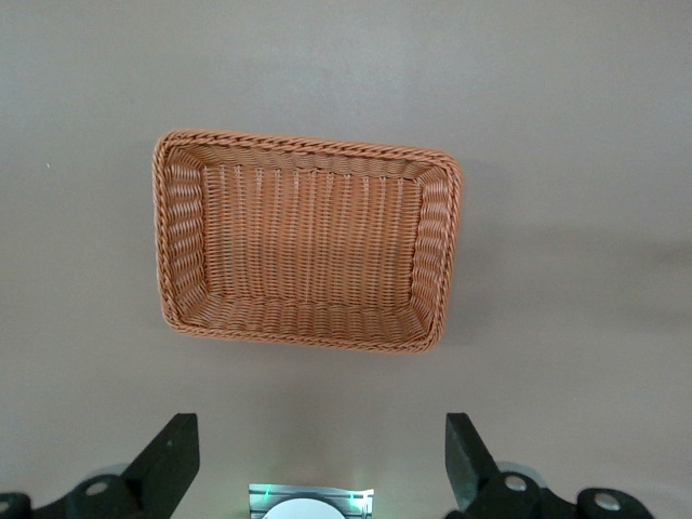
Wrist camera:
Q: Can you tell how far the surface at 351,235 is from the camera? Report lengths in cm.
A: 54.4cm
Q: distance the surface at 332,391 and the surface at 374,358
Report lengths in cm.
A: 8.1cm
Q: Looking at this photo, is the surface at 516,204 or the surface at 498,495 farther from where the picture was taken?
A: The surface at 516,204
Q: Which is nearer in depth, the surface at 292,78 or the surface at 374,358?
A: The surface at 292,78
